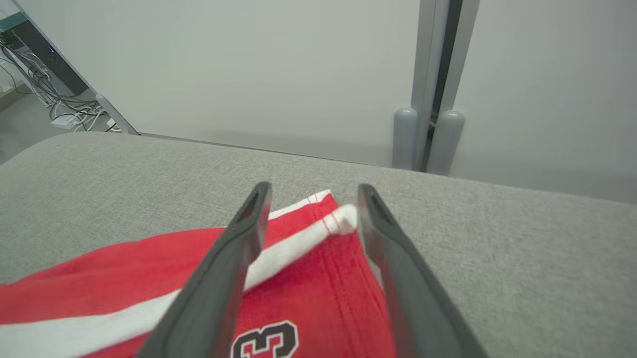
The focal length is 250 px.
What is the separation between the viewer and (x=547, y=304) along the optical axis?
125 mm

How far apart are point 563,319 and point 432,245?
0.238ft

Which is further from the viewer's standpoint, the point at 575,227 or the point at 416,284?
the point at 575,227

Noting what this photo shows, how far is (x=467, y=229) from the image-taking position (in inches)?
6.13

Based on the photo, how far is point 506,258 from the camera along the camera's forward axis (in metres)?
0.141

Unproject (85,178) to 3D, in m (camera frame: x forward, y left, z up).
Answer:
(0.264, 0.260, -0.004)

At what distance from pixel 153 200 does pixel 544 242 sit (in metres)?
0.298

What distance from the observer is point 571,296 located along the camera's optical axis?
12.6cm

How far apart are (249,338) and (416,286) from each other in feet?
0.357

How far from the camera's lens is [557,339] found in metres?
0.114

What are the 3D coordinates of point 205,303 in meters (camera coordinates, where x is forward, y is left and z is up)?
(0.061, 0.028, -0.032)

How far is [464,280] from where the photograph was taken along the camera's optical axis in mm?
138

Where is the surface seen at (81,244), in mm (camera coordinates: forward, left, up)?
(196, 197, -58)

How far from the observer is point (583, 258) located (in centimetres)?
13.5

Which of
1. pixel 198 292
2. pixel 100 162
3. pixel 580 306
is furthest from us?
pixel 100 162

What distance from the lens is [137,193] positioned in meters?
0.230

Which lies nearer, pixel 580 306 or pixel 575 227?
pixel 580 306

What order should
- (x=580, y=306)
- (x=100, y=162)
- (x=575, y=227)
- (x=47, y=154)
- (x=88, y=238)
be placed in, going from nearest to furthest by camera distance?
(x=580, y=306)
(x=575, y=227)
(x=88, y=238)
(x=100, y=162)
(x=47, y=154)

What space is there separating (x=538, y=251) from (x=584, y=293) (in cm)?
3.0

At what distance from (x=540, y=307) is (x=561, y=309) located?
0.011 meters

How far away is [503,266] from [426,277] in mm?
110

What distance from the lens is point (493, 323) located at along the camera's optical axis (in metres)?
0.123

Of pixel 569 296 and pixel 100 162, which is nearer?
pixel 569 296
